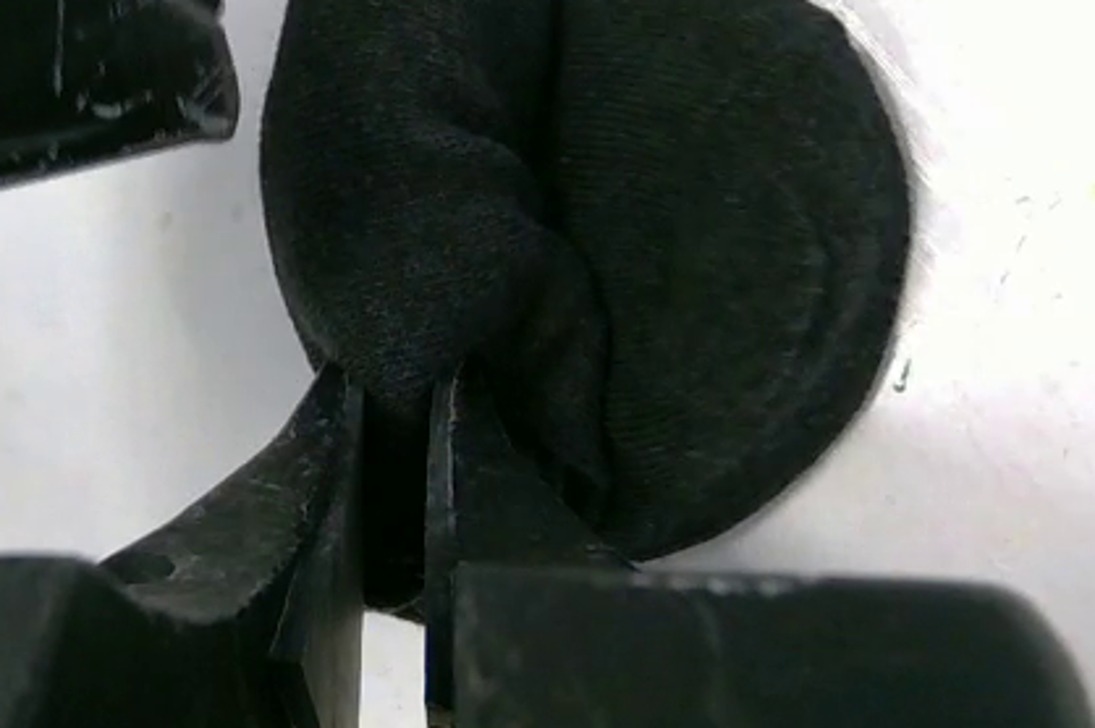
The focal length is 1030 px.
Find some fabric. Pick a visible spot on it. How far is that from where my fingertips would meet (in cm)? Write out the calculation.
Where the fingertips would meet: pixel (408, 376), depth: about 14.9 cm
Fabric: pixel (590, 174), depth: about 14.4 cm
Ahead = object depth - fingertip depth = 14.4 - 14.9 = -0.5 cm
Right of the fingertips: about 2.5 cm
Down from the fingertips: about -2.9 cm
Straight-line distance = sqrt(ahead^2 + right^2 + down^2) = sqrt((-0.5)^2 + 2.5^2 + (-2.9)^2) = 3.9 cm
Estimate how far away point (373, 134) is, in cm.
13.3
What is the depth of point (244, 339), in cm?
20.4
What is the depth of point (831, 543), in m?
0.130
